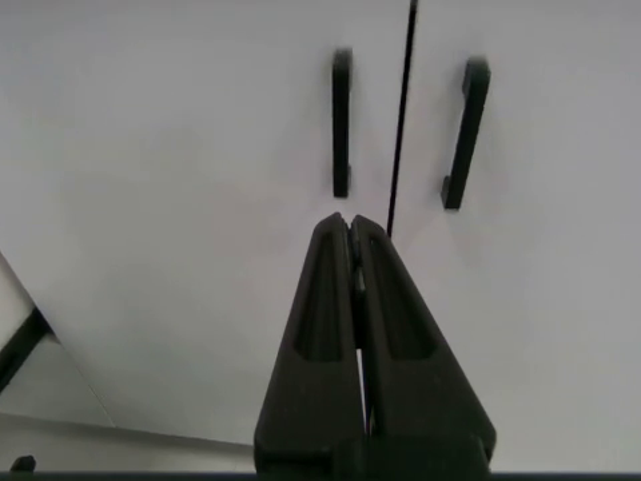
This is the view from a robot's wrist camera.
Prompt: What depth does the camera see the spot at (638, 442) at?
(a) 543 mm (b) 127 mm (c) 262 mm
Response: (a) 543 mm

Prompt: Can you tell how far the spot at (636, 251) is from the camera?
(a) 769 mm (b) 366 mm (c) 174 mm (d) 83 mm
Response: (b) 366 mm

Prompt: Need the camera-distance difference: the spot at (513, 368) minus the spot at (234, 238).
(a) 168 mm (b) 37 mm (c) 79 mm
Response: (c) 79 mm

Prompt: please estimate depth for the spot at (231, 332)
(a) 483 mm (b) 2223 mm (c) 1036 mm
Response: (a) 483 mm

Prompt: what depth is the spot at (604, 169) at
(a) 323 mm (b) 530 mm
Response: (a) 323 mm

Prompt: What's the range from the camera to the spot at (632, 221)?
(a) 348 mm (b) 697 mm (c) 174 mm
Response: (a) 348 mm

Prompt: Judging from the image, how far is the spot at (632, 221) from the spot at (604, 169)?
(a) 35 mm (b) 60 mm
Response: (b) 60 mm

